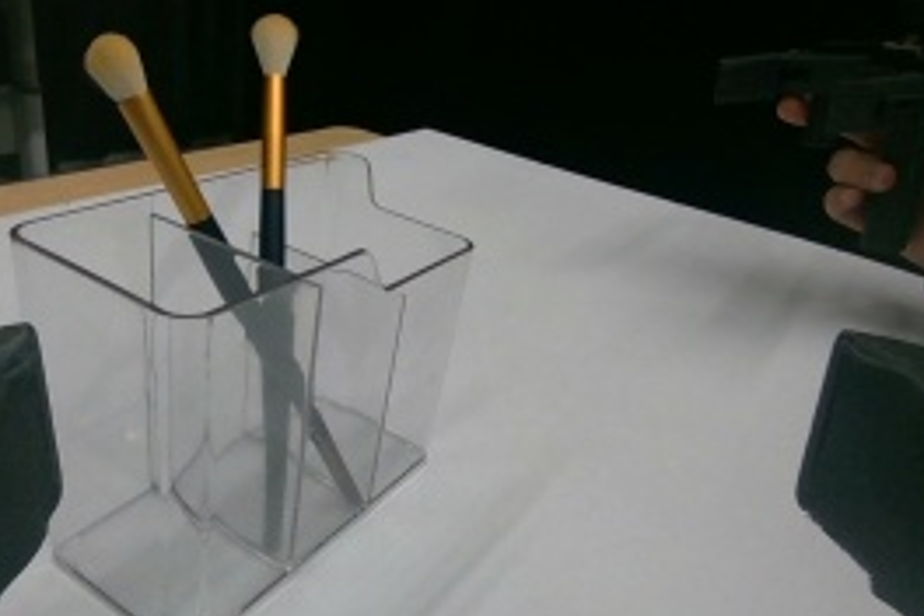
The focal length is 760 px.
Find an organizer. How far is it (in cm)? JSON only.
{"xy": [246, 372], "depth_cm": 16.6}
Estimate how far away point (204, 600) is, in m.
0.194
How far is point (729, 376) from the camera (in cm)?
38.2
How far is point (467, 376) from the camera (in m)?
0.348
